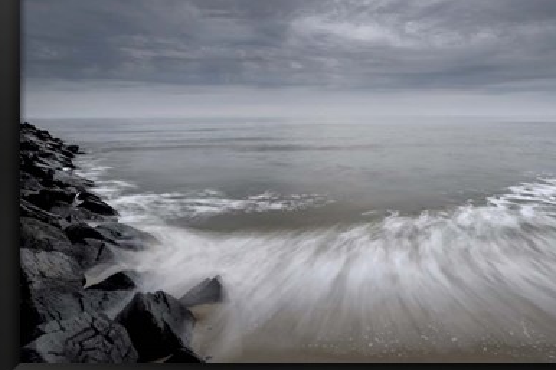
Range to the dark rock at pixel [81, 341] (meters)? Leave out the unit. 4.03
